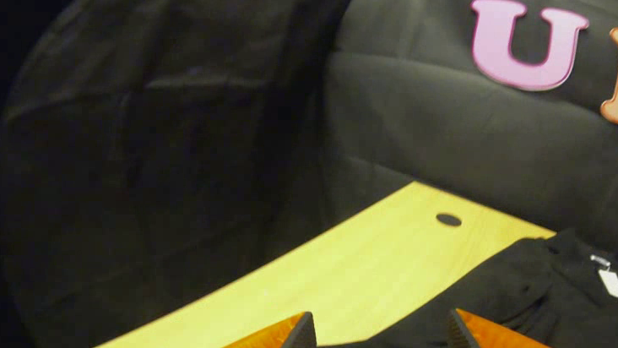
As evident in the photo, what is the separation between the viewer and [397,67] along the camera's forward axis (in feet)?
2.168

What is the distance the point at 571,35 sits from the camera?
0.315 meters

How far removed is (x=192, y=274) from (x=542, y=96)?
0.983 m

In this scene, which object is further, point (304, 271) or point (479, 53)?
point (479, 53)

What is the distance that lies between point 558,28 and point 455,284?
27.69 inches

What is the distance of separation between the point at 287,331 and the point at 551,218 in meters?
0.672

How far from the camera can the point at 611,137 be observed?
294 mm

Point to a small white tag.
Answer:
[609, 282]

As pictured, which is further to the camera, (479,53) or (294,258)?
(479,53)

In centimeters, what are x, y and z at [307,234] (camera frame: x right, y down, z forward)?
(-1.0, 24.6, 95.1)

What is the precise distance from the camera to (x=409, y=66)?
2.088ft

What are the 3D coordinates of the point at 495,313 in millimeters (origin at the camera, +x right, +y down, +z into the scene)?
(191, 174, 199)

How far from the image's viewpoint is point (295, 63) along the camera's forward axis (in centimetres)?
70.1

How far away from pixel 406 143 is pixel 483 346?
66.5 cm

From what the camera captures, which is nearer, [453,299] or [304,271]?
[453,299]

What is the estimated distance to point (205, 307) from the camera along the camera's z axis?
23.9cm

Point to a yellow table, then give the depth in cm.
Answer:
(360,271), 30.0 cm

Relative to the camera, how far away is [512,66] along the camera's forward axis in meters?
0.453

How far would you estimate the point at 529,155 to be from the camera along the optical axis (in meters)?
0.460
